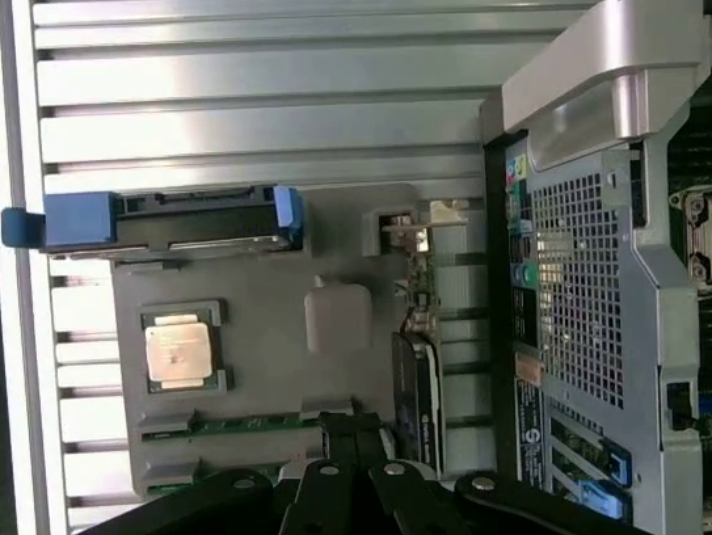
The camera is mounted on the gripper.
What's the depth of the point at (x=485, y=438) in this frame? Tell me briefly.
It's 38.4 cm away.
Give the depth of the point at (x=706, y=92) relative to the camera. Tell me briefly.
Approximately 35.5 cm.
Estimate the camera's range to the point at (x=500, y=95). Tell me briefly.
32.8 cm, roughly.
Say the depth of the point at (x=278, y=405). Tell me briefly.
Approximately 36.1 cm.
